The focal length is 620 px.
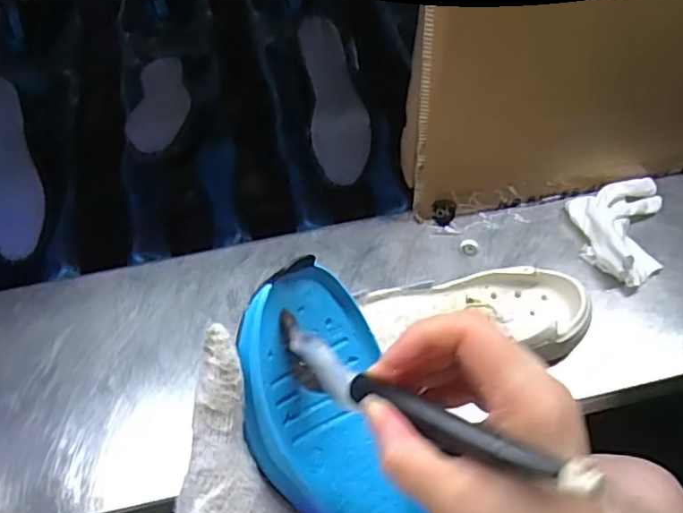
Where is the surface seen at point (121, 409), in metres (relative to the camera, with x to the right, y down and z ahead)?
(-0.195, 0.135, 0.546)

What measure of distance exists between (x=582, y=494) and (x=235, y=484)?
15.7 cm

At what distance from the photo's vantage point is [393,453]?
9.78 inches

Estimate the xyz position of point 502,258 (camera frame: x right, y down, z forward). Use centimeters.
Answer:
(16.4, 0.2, 63.2)

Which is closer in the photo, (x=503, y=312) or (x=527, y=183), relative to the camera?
(x=503, y=312)

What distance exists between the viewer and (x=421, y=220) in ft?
2.17

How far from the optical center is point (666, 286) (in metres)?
0.61

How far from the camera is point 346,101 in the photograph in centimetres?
76.4

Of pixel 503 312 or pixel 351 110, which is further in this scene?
pixel 351 110

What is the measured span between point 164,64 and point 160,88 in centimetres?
6.4

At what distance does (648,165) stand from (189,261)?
0.50 meters

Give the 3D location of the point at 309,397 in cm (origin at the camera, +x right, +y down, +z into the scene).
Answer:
(-1.7, 7.6, 33.4)

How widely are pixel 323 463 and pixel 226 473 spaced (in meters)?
0.06

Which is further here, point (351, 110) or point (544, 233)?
point (351, 110)

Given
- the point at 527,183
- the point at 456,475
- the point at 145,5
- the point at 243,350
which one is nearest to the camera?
the point at 456,475

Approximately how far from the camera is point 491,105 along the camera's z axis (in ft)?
1.81

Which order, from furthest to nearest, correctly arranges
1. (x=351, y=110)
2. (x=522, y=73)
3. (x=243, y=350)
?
(x=351, y=110) → (x=522, y=73) → (x=243, y=350)

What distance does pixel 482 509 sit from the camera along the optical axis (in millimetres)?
236

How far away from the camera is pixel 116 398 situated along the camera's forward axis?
21.63 inches

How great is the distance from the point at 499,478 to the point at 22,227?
65.7 centimetres

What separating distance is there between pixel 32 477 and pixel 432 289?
1.250ft

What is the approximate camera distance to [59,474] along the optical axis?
1.689ft

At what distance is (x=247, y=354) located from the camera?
0.990 ft
